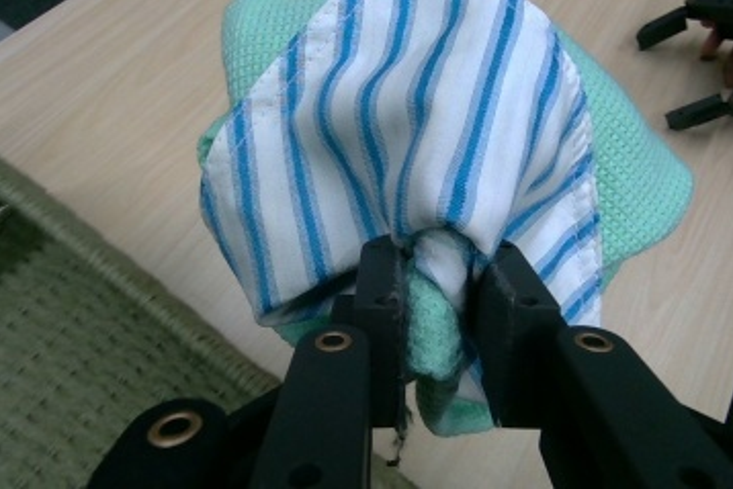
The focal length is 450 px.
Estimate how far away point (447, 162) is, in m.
0.084
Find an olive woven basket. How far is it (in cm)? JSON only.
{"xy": [89, 348], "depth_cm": 26.6}
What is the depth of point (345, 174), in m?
0.103
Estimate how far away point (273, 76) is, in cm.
10.6
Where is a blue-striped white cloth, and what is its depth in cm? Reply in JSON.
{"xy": [404, 134], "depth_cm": 9.2}
